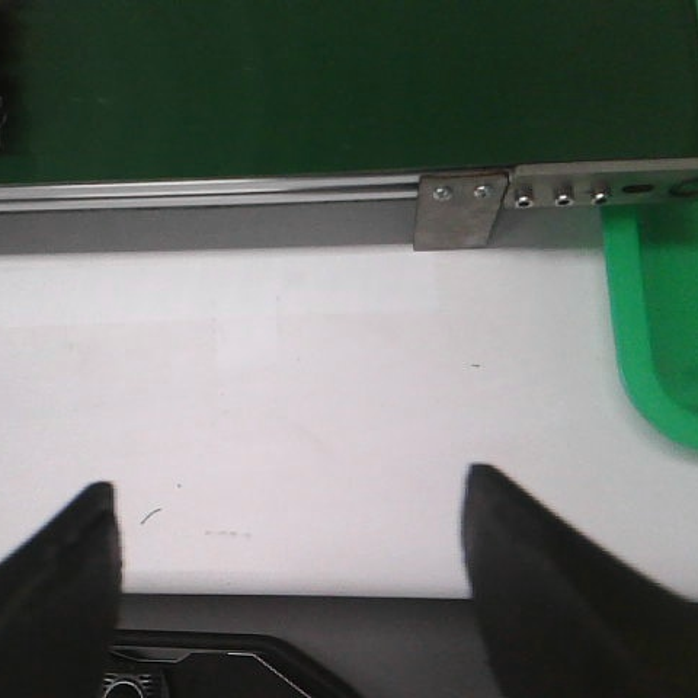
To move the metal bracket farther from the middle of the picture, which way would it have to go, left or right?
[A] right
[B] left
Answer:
A
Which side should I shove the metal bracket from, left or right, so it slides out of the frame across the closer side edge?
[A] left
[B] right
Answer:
A
